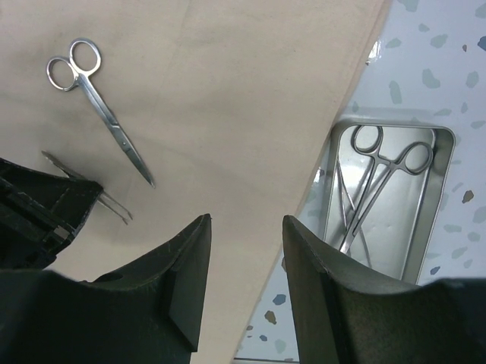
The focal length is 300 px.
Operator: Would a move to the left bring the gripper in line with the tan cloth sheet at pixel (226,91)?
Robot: Yep.
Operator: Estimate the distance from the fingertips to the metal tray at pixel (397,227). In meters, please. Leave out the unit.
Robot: 0.190
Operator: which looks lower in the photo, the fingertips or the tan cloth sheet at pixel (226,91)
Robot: The fingertips.
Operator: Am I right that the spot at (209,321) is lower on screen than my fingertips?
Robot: Yep.
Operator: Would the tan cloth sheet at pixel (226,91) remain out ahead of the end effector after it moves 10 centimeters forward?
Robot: Yep.
